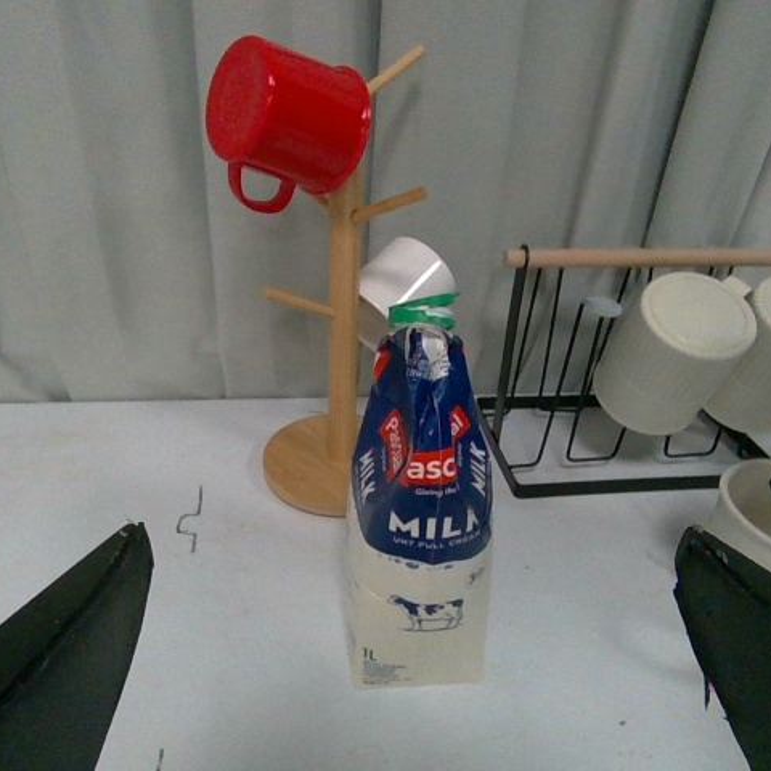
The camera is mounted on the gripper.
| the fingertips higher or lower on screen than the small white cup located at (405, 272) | lower |
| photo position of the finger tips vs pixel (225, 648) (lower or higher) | higher |
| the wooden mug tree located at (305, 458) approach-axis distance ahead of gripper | 35 cm |
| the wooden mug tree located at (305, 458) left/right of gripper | left |
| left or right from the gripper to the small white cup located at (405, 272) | right |
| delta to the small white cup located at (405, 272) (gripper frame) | 4 cm right, 9 cm down and 37 cm forward |
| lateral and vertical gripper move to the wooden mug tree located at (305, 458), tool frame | 4 cm left and 23 cm down |
